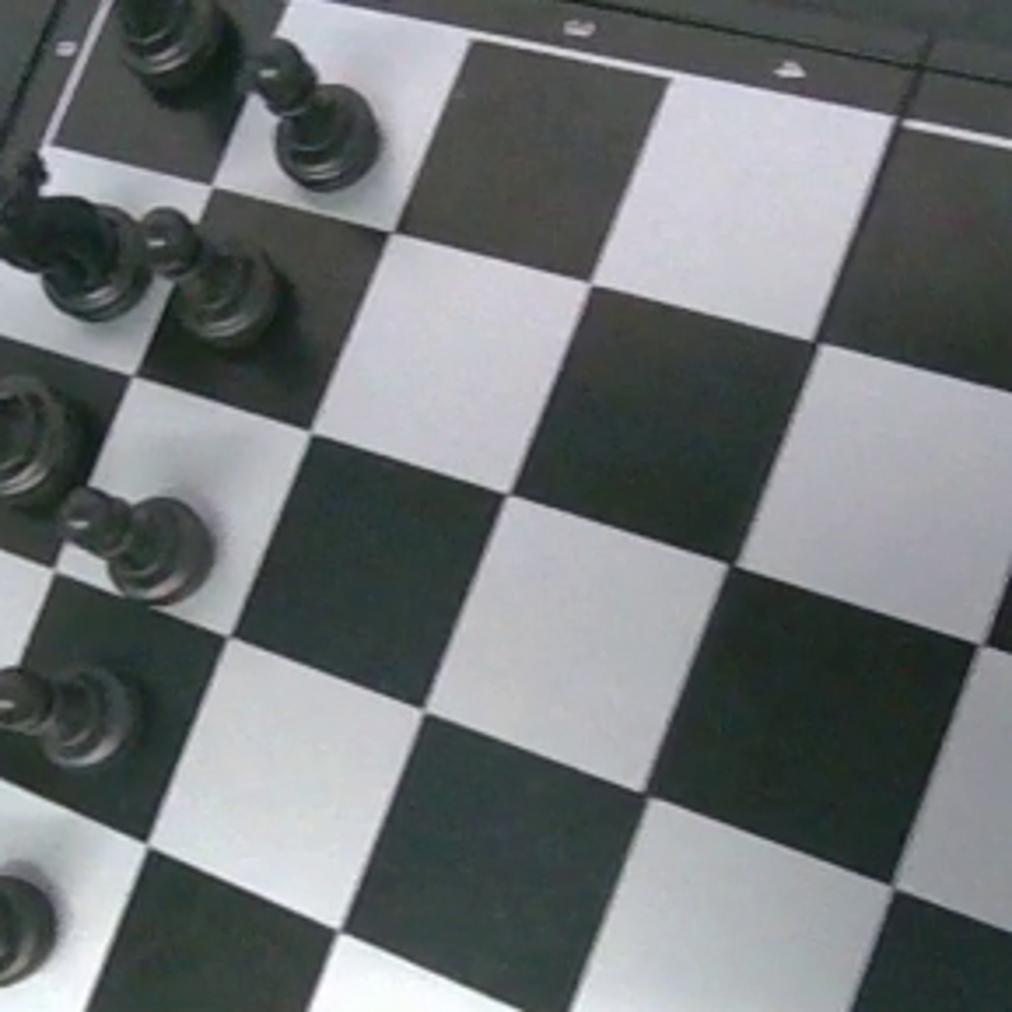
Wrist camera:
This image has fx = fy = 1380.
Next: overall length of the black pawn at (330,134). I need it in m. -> 0.022 meters
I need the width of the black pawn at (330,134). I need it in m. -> 0.012 meters
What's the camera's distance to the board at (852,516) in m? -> 0.173 meters
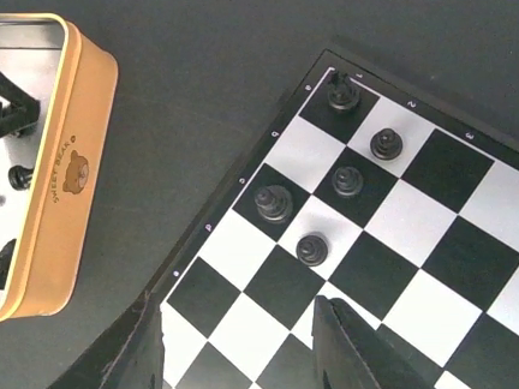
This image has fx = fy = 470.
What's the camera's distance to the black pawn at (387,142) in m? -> 0.235 meters
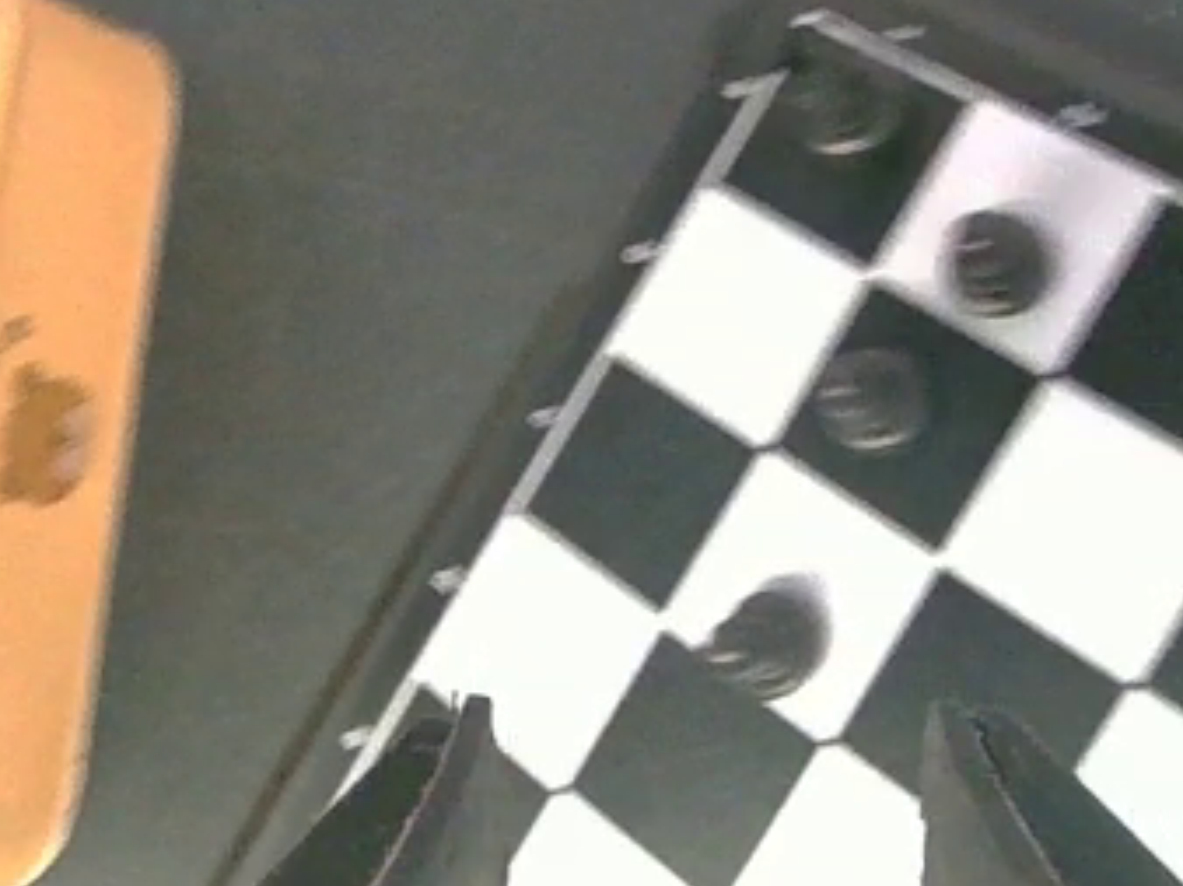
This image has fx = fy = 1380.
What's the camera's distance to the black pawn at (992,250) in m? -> 0.202 meters
